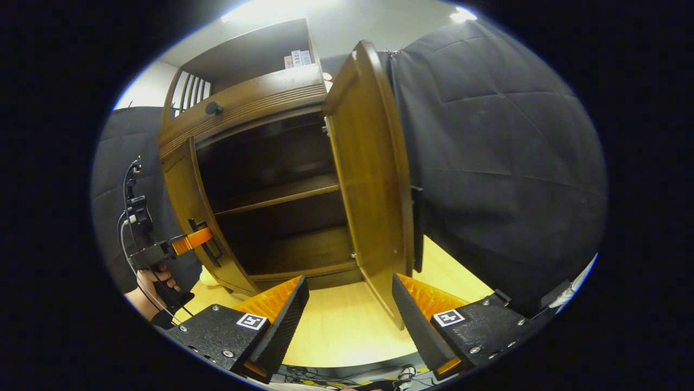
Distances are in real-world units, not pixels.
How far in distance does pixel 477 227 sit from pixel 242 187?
44.26 inches

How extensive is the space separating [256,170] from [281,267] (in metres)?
0.468

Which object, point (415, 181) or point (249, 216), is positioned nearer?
point (249, 216)

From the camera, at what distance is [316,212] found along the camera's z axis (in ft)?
2.572

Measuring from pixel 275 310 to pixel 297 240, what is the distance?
2.179 feet

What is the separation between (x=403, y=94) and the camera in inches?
36.17

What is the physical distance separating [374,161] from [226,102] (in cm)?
44.3

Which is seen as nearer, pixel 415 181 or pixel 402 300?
pixel 402 300

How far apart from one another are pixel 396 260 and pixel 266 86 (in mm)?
494

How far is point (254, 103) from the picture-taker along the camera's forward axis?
12.40 inches

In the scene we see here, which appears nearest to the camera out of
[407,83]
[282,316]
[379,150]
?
[282,316]

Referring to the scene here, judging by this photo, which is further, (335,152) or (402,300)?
(335,152)

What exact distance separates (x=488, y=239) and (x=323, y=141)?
2.997ft

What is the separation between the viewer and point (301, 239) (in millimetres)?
724

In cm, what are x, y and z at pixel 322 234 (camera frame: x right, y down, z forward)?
(-11.3, 17.1, 73.8)

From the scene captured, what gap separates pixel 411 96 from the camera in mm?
867

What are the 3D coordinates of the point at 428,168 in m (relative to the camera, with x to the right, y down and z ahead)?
(0.466, -0.207, 0.921)

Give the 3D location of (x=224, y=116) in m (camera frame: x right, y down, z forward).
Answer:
(-0.316, -0.242, 0.309)

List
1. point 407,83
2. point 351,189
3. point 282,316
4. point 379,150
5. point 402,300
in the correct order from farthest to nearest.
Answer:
point 407,83, point 351,189, point 379,150, point 402,300, point 282,316

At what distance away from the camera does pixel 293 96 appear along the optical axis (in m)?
0.326

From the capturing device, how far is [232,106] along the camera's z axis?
1.004 ft

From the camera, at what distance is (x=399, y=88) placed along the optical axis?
0.925 metres

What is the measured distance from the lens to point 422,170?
0.963m
